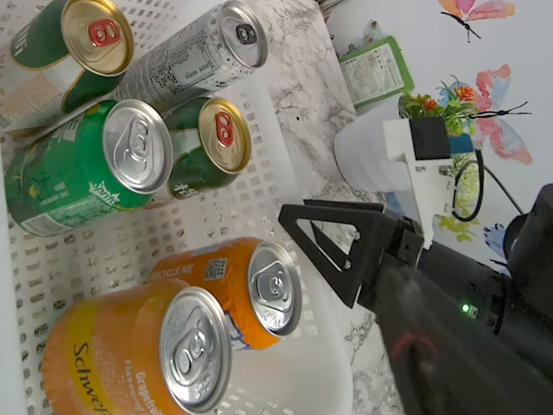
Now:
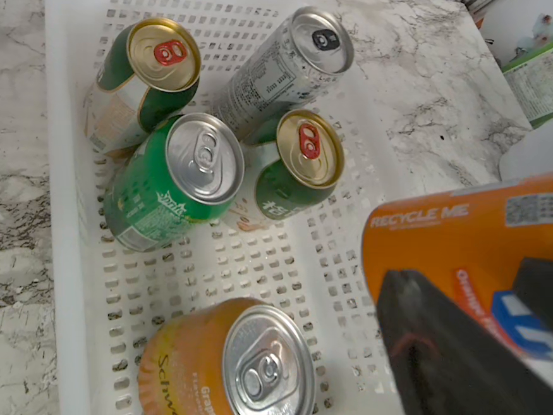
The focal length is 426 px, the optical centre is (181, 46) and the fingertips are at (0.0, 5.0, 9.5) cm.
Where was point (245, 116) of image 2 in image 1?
[156, 97]
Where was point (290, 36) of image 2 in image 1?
[218, 28]
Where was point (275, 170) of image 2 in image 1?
[194, 156]
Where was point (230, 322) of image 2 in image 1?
[165, 307]
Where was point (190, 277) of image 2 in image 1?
[91, 257]
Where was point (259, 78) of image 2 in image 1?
[179, 63]
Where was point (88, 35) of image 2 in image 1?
out of view
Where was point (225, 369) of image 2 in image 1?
[161, 352]
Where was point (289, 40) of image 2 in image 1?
[218, 31]
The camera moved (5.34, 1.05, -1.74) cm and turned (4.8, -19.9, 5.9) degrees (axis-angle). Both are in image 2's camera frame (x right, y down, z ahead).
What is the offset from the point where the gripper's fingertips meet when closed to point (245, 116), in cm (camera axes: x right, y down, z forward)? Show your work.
Match in image 1: (156, 97)
Lens distortion: small
Corrected for the turn = (156, 97) rotated by (-4.8, 19.9, -5.9) degrees = (316, 132)
Shift in x = 316 - 245 = 71 px
Pixels from centre = 316 - 181 = 135 px
Depth = (focal length · move right - pixels from centre · move ahead) / shift = (426 · 5.34 - 135 · (-1.74)) / 71 = (2274.84 - (-234.9)) / 71 = 2509.74 / 71 = 35.3 cm
Right of the camera ≈ 5.3 cm
Down from the camera ≈ 5.4 cm
From the fingertips = (right, down, depth) - fingertips = (5.3, 5.4, 35.3) - (0.0, 5.0, 9.5) = (5.3, 0.4, 25.8) cm
Is that point where the fingertips would close? no
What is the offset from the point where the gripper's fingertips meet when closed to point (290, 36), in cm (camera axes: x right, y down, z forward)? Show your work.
Match in image 1: (218, 28)
Lens distortion: small
Corrected for the turn = (218, 28) rotated by (-4.8, 19.9, -5.9) degrees = (378, 52)
Shift in x = 378 - 290 = 88 px
Pixels from centre = 378 - 181 = 197 px
Depth = (focal length · move right - pixels from centre · move ahead) / shift = (426 · 5.34 - 197 · (-1.74)) / 88 = (2274.84 - (-342.78)) / 88 = 2617.62 / 88 = 29.7 cm
Right of the camera = (x - centre x) · depth / focal length = (290 - 181) · 29.7 / 426 = 7.6 cm
Down from the camera = (y - centre y) · depth / focal length = (36 - 46) · 29.7 / 426 = -0.7 cm
From the fingertips = (right, down, depth) - fingertips = (7.6, -0.7, 29.7) - (0.0, 5.0, 9.5) = (7.6, -5.7, 20.2) cm
Is that point where the fingertips would close? no
